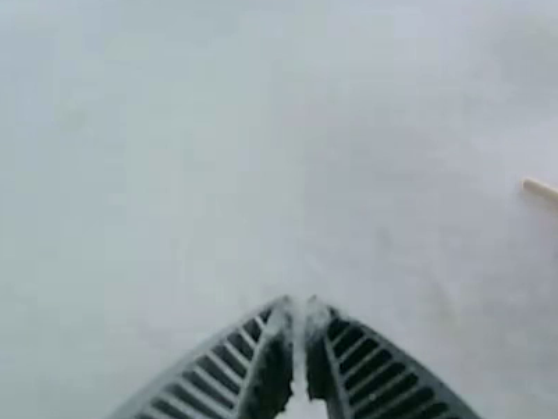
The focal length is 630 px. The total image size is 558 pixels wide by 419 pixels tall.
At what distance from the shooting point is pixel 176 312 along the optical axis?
0.238 meters

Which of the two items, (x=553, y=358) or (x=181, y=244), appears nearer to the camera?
(x=553, y=358)

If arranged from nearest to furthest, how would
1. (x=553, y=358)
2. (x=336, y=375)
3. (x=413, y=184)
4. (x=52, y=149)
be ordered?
1. (x=336, y=375)
2. (x=553, y=358)
3. (x=413, y=184)
4. (x=52, y=149)

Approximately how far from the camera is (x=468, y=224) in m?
0.229

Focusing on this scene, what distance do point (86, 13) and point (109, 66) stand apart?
0.183 feet

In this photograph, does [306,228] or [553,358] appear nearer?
[553,358]

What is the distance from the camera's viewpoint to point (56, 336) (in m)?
0.244

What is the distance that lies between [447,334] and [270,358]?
105mm

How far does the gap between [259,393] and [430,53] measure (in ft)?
0.706

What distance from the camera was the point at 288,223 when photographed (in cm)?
24.8

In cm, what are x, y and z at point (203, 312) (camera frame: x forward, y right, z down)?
(23.5, -2.7, 3.8)

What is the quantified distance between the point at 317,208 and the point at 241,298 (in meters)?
0.046

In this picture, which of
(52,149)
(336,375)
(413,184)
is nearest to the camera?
(336,375)

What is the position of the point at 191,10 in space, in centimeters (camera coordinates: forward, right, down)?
(34.7, -4.8, -10.9)

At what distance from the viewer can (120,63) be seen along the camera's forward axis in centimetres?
33.3

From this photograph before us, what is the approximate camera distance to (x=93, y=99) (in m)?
0.320

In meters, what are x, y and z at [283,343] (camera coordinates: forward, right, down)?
(0.129, 0.001, 0.027)

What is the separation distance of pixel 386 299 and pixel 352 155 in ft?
0.223

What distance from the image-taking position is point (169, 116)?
0.299 metres

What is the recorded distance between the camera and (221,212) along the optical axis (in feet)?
0.850

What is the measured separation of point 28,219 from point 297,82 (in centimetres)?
13.3

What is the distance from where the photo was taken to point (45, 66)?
345mm
